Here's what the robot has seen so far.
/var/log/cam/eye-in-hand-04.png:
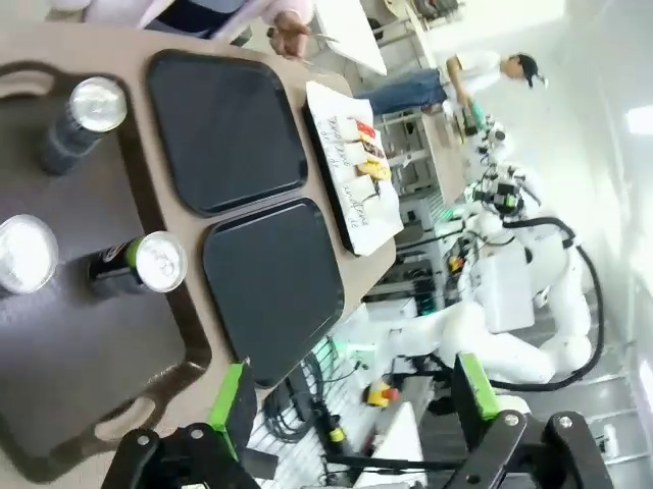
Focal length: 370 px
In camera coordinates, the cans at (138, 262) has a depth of 26.3 centimetres.
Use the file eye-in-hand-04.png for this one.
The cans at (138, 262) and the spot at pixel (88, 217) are 13.8 centimetres apart.
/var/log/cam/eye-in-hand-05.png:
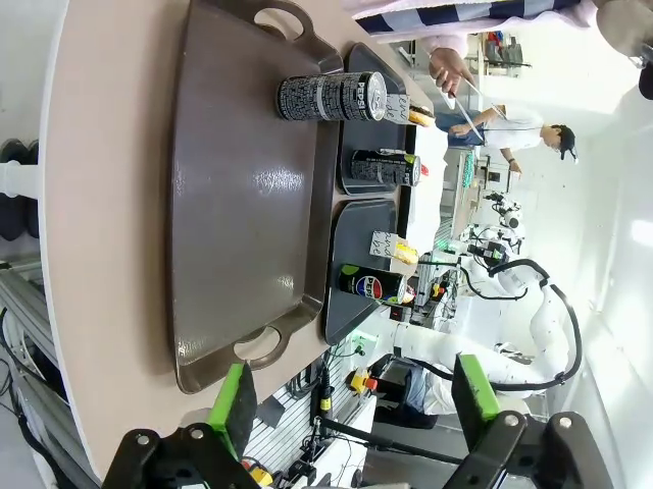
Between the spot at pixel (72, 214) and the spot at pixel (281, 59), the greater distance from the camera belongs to the spot at pixel (281, 59).
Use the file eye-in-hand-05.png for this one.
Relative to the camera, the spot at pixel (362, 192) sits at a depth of 68.7 centimetres.
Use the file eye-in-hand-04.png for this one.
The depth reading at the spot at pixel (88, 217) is 34.0 centimetres.
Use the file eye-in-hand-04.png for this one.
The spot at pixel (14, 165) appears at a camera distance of 26.7 centimetres.
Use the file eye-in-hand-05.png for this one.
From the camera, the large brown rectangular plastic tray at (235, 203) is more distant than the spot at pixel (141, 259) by 9.7 centimetres.
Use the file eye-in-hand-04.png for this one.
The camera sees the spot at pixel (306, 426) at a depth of 80.5 centimetres.
